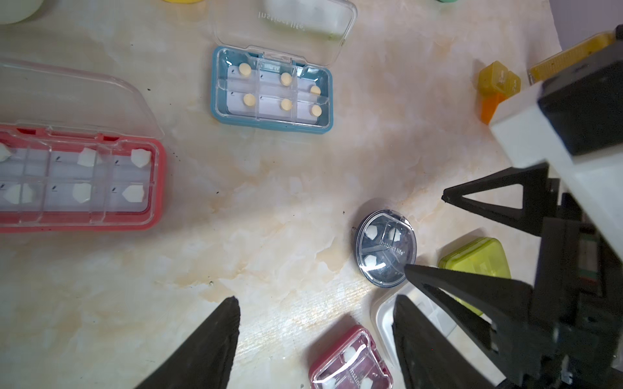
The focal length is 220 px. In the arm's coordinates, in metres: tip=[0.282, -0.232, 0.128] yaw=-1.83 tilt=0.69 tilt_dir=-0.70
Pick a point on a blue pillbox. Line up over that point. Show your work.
Blue pillbox: pixel (272, 97)
Spot straight below the gripper: (271, 265)
Error right in the picture ≈ -0.003 m
Error up in the picture ≈ 0.153 m
Picture right, in the arm's axes = (cos(yaw), sin(yaw)) = (cos(-1.83), sin(-1.83)) = (-0.256, -0.967)
Picture up, in the arm's axes = (-sin(yaw), cos(yaw)) = (0.967, -0.256)
Move = error right * picture right + error up * picture up = -0.003 * (-0.256, -0.967) + 0.153 * (0.967, -0.256) = (0.149, -0.036) m
New position = tip + move = (0.282, -0.232) + (0.149, -0.036) = (0.431, -0.268) m
Length of the move = sqrt(0.149^2 + (-0.036)^2) = 0.153 m
Lined up before the move (within 0.02 m)? 0.153 >= 0.02, so no
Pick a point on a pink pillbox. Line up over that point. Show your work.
Pink pillbox: pixel (158, 188)
Spot straight below the gripper: (271, 265)
Error right in the picture ≈ -0.091 m
Error up in the picture ≈ 0.061 m
Picture right, in the arm's axes = (cos(yaw), sin(yaw)) = (cos(-1.83), sin(-1.83)) = (-0.256, -0.967)
Picture up, in the arm's axes = (-sin(yaw), cos(yaw)) = (0.967, -0.256)
Move = error right * picture right + error up * picture up = -0.091 * (-0.256, -0.967) + 0.061 * (0.967, -0.256) = (0.082, 0.072) m
New position = tip + move = (0.282, -0.232) + (0.082, 0.072) = (0.364, -0.160) m
Length of the move = sqrt(0.082^2 + 0.072^2) = 0.109 m
Lined up before the move (within 0.02 m)? 0.109 >= 0.02, so no
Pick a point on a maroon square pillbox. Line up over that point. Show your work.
Maroon square pillbox: pixel (351, 363)
Spot straight below the gripper: (271, 265)
Error right in the picture ≈ 0.075 m
Error up in the picture ≈ -0.088 m
Picture right, in the arm's axes = (cos(yaw), sin(yaw)) = (cos(-1.83), sin(-1.83)) = (-0.256, -0.967)
Picture up, in the arm's axes = (-sin(yaw), cos(yaw)) = (0.967, -0.256)
Move = error right * picture right + error up * picture up = 0.075 * (-0.256, -0.967) + (-0.088) * (0.967, -0.256) = (-0.104, -0.050) m
New position = tip + move = (0.282, -0.232) + (-0.104, -0.050) = (0.178, -0.282) m
Length of the move = sqrt((-0.104)^2 + (-0.050)^2) = 0.115 m
Lined up before the move (within 0.02 m)? 0.115 >= 0.02, so no
